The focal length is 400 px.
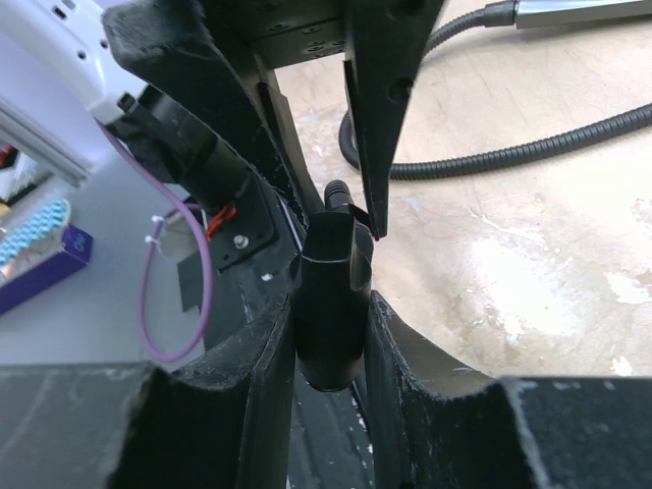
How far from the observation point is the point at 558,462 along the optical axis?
29 millimetres

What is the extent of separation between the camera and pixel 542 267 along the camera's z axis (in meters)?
0.263

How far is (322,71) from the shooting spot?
501 mm

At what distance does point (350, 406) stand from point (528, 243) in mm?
165

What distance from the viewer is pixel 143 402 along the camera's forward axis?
1.34 inches

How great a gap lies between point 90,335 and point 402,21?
1.505 ft

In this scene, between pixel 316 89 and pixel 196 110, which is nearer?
pixel 196 110

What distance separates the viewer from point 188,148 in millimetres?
346

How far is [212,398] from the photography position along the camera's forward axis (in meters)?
0.044

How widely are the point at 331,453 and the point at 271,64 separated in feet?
0.754

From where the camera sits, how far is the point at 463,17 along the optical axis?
380 mm

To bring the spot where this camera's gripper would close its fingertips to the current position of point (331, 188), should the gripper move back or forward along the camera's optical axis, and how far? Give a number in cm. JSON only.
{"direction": "forward", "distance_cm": 5.1}

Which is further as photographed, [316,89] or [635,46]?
[316,89]

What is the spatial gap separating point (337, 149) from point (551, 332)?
0.265m

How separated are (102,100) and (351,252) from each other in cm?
28.9

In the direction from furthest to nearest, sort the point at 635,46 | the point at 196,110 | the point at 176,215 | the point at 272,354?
the point at 176,215, the point at 635,46, the point at 196,110, the point at 272,354

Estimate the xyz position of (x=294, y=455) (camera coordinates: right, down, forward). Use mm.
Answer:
(-26, 137, 266)

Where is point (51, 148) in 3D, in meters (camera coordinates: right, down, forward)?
(-0.429, -0.156, 0.601)

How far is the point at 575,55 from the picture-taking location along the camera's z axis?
339mm

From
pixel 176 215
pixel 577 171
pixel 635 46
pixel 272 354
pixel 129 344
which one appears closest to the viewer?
pixel 272 354

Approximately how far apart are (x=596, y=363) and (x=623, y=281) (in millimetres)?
54

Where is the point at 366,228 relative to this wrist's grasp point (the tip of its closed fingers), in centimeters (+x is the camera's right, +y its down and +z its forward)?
(1.5, -2.7, 2.2)

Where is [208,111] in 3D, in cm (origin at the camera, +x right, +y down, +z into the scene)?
(-3.5, -3.9, 11.1)

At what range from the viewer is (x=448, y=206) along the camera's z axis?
12.56 inches

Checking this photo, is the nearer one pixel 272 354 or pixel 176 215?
pixel 272 354

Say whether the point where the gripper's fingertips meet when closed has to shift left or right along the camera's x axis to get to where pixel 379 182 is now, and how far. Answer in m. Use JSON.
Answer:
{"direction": "right", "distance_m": 0.018}

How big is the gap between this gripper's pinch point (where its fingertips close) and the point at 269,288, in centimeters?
21.2
